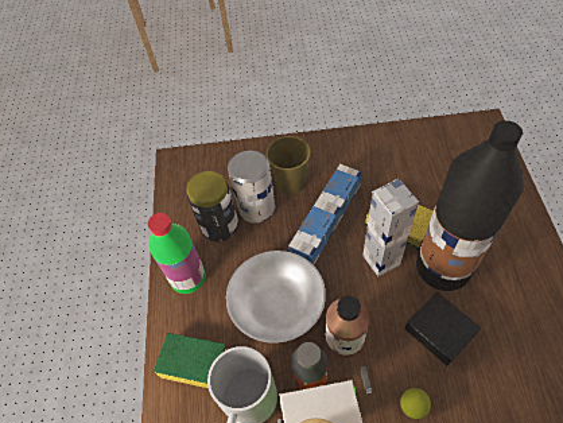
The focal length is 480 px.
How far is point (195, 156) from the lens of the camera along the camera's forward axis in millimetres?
937

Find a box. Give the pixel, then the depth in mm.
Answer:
[388, 226], 645 mm

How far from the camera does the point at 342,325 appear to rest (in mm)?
619

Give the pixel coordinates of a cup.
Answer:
[288,158]

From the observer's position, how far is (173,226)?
67.1 centimetres

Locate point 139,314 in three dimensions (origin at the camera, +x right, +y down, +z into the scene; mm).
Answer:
(-501, 363, 1679)

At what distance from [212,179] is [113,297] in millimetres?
1152

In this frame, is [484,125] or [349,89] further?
[349,89]

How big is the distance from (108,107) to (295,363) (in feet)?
6.53

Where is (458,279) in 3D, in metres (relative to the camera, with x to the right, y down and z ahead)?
(0.265, 0.102, 0.711)

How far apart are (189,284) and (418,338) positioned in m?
0.36

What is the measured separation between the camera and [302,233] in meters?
0.78

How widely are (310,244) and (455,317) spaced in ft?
0.80

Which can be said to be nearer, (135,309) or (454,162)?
(454,162)

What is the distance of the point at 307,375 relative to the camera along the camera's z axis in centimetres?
59.9

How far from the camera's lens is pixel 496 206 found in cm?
55.2

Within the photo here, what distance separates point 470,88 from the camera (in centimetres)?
218.7

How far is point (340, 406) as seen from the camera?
0.51 meters

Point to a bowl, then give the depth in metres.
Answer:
(275, 297), 0.755 metres
